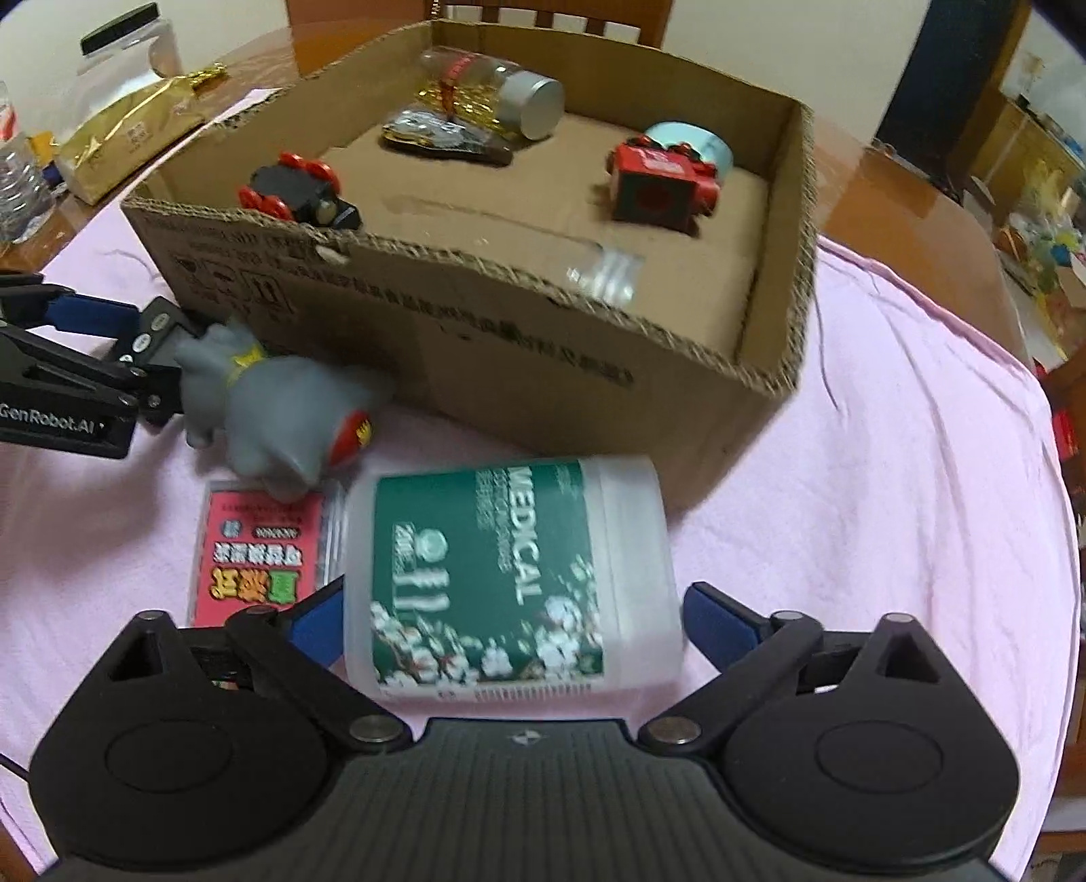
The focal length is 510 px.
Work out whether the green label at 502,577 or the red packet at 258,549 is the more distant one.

The more distant is the red packet.

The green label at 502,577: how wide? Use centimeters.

About 5.4 cm.

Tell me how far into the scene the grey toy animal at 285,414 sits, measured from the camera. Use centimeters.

Estimated at 13.5 cm.

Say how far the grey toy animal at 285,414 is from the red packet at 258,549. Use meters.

Roughly 0.049 m.

